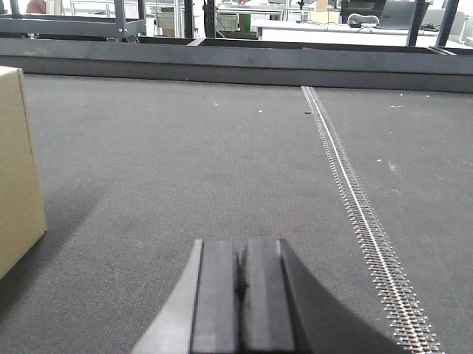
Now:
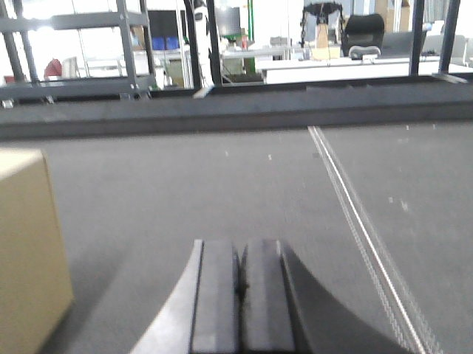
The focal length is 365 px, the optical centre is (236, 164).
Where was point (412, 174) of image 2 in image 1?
[401, 138]
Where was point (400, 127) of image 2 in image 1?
[394, 94]
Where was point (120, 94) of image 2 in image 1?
[106, 37]
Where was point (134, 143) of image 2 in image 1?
[119, 86]
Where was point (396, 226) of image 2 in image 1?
[382, 185]
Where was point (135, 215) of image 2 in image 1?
[116, 155]
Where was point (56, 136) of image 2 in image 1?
[36, 72]
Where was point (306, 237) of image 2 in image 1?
[291, 189]
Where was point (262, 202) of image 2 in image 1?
[249, 153]
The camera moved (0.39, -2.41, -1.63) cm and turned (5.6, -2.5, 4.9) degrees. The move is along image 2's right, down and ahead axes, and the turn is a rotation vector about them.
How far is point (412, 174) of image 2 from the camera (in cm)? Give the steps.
Match in image 1: (401, 138)
Lens distortion: small
Without the rotation = (401, 138) rotated by (-5.6, 2.5, -4.9) degrees = (418, 159)
Disparity in y = 159 - 174 = -15 px
Pixels from centre = 159 - 164 = -5 px
Depth = (focal length * move down - pixels from centre * move ahead) / disparity = (365 * (-2.41) - (-5) * (-1.63)) / (-15) = (-879.65 - 8.15) / (-15) = -887.8 / (-15) = 59.2 cm
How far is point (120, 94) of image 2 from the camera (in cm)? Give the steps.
Match in image 1: (106, 37)
Lens distortion: small
Without the rotation = (106, 37) rotated by (-5.6, 2.5, -4.9) degrees = (118, 88)
Disparity in y = 88 - 94 = -6 px, too small to triangulate
Depth ≈ 162.9 cm
